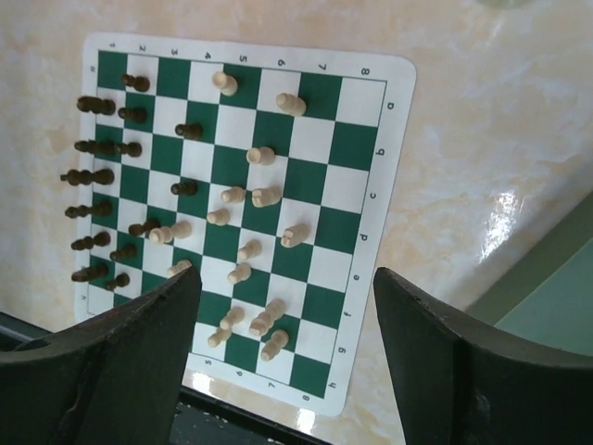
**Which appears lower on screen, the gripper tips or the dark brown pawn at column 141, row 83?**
the gripper tips

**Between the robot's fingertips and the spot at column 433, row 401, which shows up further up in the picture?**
the robot's fingertips

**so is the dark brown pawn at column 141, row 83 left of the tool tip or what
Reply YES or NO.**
YES

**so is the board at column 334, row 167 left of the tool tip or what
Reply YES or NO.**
NO

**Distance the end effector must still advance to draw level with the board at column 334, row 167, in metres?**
0.161 m

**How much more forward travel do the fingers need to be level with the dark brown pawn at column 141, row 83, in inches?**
9.9 in

